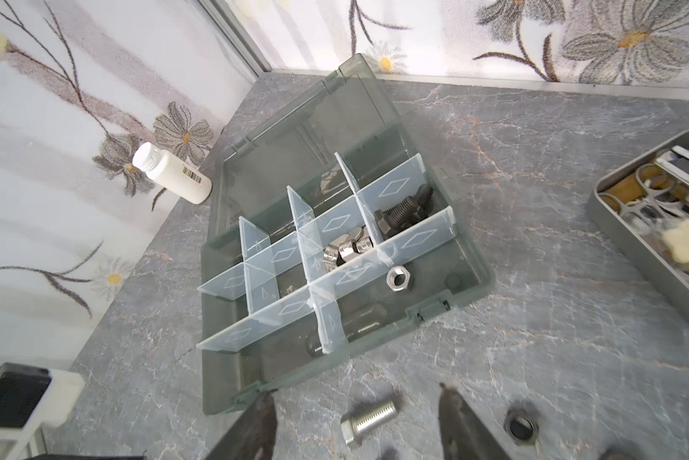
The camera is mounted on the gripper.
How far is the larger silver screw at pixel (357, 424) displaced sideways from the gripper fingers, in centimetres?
0.4 cm right

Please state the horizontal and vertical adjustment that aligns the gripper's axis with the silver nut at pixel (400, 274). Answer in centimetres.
4.9 cm right / 7.1 cm down

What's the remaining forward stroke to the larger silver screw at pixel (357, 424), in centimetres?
9.5 cm

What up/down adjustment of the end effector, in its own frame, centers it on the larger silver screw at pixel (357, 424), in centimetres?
15.5 cm down

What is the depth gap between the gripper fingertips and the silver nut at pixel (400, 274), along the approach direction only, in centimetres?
18.8 cm

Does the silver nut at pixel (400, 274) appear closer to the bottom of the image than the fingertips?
no

